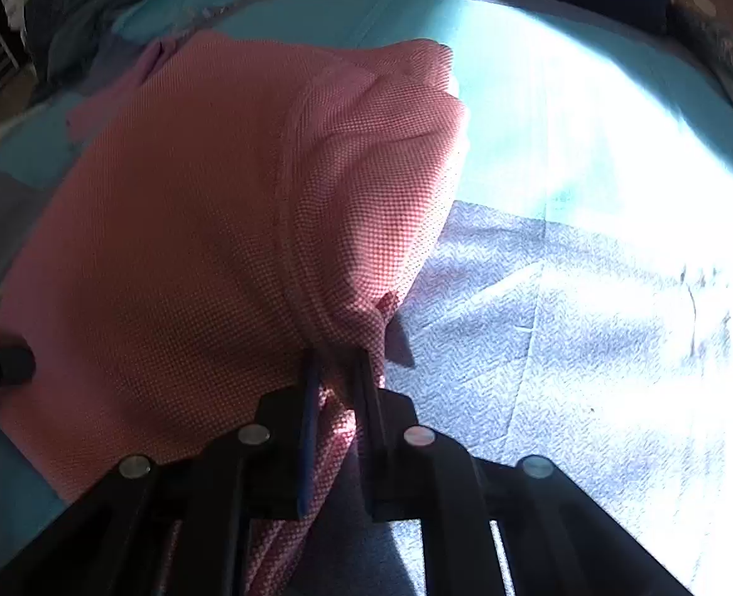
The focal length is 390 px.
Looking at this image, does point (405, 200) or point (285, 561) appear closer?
point (285, 561)

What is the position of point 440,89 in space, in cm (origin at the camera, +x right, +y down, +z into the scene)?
(3.8, -10.1, 16.8)

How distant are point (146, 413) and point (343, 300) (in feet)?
0.27

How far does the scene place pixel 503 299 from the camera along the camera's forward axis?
0.14m

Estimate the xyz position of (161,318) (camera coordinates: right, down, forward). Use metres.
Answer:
(-0.073, 0.009, 0.125)

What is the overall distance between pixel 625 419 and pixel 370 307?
0.10 meters

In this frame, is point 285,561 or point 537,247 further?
point 537,247

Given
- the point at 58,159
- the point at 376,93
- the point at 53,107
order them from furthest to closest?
the point at 53,107
the point at 58,159
the point at 376,93

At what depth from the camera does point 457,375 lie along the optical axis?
0.13 meters

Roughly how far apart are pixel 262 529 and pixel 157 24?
0.89 meters

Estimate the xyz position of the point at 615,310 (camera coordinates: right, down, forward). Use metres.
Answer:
(0.097, 0.007, 0.127)

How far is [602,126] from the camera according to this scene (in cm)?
17.4

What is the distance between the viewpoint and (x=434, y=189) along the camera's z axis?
0.14 m

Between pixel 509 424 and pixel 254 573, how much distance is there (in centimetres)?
9.2

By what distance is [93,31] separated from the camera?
0.52 m

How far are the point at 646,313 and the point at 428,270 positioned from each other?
9.2 centimetres

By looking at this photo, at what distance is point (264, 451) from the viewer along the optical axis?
0.07m

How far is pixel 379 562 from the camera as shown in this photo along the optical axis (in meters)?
0.10

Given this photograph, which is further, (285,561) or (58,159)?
(58,159)

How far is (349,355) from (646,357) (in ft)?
0.36

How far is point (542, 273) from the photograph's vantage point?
0.455 ft

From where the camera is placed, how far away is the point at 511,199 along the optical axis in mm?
158

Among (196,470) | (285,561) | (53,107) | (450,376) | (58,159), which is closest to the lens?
(196,470)
